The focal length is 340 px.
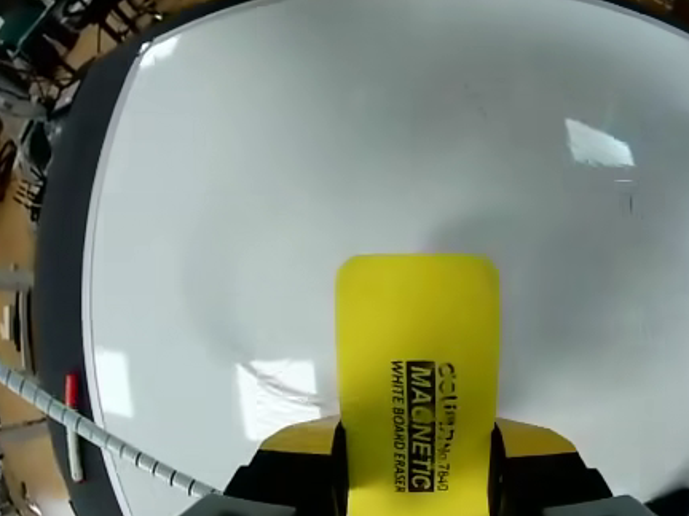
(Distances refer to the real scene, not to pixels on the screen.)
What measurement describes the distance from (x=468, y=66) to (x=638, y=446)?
0.999 ft

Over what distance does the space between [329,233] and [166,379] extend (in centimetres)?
16.2

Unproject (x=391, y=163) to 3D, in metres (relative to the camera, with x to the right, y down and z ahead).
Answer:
(0.028, -0.059, 0.202)

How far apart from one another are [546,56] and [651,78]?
0.369 feet

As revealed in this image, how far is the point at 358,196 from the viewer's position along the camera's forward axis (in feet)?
0.666

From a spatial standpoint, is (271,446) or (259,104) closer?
(271,446)

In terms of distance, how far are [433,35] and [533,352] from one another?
23.9 cm

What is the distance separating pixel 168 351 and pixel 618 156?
1.153 feet

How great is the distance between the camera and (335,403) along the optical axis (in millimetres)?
187

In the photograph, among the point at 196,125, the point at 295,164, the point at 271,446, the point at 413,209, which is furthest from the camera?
the point at 196,125

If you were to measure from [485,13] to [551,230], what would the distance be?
19.5 cm

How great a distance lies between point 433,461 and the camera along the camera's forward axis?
83mm

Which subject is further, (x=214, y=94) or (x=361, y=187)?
(x=214, y=94)

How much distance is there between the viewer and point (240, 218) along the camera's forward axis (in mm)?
217

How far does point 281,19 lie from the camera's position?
246 millimetres

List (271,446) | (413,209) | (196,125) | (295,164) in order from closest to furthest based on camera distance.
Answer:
(271,446) → (413,209) → (295,164) → (196,125)

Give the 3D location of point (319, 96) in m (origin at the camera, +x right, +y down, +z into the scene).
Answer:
(-0.022, -0.115, 0.221)

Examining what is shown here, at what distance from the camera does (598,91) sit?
0.591ft

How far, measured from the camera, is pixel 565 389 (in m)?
0.159

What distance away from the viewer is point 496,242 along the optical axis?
0.182m

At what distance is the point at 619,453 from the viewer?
5.51 inches

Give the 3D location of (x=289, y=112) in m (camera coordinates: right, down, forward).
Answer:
(-0.043, -0.103, 0.224)

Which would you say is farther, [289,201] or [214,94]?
[214,94]
